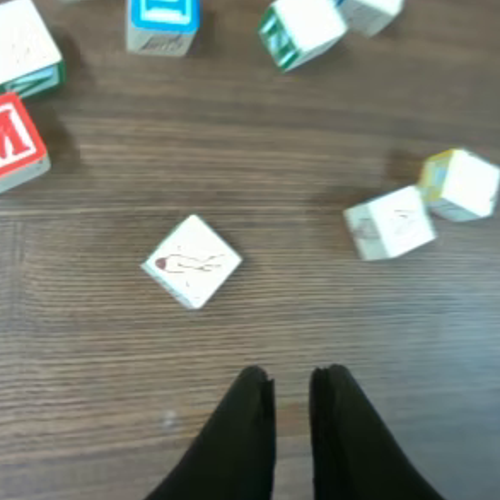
How wide is the pale wooden cube at x=193, y=260, for grasping purposes?
Answer: My estimate is 3.0 cm.
Estimate the true distance between the pale wooden cube at x=193, y=260 and the cream cube at x=459, y=181.
Answer: Close to 14.7 cm.
Give me the depth of the pale wooden cube at x=193, y=260.
Answer: Looks like 24.0 cm.
